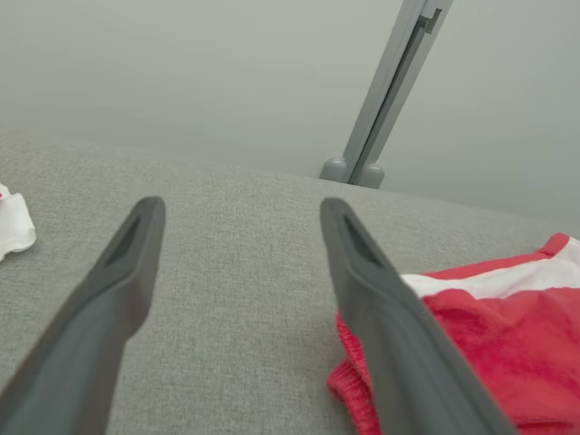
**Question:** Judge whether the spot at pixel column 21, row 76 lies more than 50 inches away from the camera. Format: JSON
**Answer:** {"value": false}

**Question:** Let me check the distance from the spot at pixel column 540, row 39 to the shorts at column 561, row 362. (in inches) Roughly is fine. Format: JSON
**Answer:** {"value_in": 22}

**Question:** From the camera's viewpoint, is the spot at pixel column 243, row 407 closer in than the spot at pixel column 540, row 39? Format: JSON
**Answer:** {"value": true}

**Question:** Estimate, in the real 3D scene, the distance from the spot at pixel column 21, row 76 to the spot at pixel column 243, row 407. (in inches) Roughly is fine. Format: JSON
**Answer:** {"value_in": 25}

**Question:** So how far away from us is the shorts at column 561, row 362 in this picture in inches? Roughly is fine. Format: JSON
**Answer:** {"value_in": 9}

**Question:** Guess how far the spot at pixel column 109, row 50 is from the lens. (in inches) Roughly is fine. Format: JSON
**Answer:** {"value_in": 22}

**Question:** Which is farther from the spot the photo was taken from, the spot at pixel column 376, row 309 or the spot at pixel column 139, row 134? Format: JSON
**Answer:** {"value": "spot at pixel column 139, row 134"}

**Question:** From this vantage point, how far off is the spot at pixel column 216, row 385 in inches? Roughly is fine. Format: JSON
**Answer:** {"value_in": 8}

